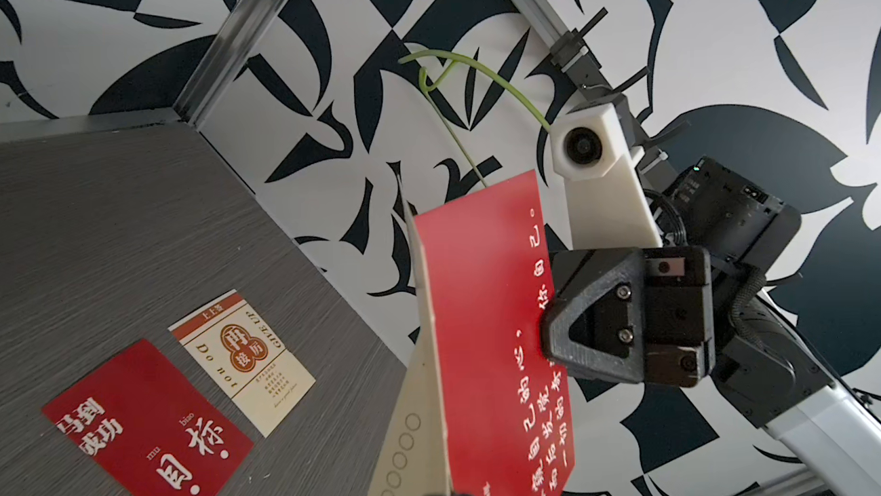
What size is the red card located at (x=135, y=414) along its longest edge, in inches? 5.6 in
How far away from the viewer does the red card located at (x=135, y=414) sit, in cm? 38.9 cm
